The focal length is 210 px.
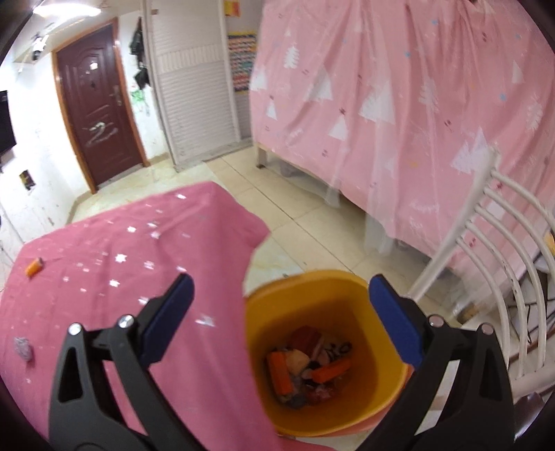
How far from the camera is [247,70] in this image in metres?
1.853

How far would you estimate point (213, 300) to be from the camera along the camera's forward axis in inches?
6.64

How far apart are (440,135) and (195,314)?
1014mm

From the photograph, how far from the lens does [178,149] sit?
1.902 meters

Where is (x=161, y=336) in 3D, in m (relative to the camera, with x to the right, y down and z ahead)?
(-0.049, 0.048, 0.067)

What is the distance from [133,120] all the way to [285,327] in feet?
8.710

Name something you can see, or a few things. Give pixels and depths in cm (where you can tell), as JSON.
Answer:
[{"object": "pink star-print tablecloth", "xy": [104, 270], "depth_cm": 19.0}, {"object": "pink tree-print curtain", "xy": [399, 104], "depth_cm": 73.8}, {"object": "yellow bin", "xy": [312, 291], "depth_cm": 32.0}, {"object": "dark red door", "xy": [97, 104]}, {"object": "crumpled silvery scrap", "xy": [22, 348]}, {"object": "white slatted chair", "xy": [503, 243]}]

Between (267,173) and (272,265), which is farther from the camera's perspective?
(267,173)

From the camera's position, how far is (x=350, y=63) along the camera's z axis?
835 mm

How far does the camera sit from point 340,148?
1.082 meters

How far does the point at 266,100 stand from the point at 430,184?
1223 millimetres

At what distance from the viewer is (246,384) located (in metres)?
0.119

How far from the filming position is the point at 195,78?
5.218ft

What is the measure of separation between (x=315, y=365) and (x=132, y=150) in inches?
110.74

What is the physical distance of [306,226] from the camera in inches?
51.85

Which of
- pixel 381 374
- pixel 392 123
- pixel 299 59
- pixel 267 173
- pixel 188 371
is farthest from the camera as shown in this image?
pixel 267 173

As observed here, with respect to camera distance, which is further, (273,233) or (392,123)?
(273,233)

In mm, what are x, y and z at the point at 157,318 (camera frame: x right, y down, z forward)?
(-49, 40, 68)
